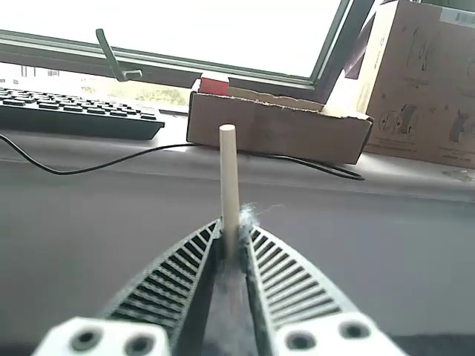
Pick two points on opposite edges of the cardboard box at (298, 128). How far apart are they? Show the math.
Physical size ≈ 18.6 cm
Endpoints: (189, 111), (367, 139)
Apparent size = √((367 − 189)² + (139 − 111)²) = 180 px
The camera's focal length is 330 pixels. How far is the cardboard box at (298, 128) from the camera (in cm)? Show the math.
Distance from the camera = focal length × physical size ÷ apparent size = 330 × 18.6 ÷ 180 = 34.1 cm
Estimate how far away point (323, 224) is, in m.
0.42
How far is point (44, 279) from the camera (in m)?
0.38
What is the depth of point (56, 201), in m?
0.35
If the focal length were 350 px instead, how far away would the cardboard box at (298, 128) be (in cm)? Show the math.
Distance from the camera = focal length × physical size ÷ apparent size = 350 × 18.6 ÷ 180 = 36.2 cm
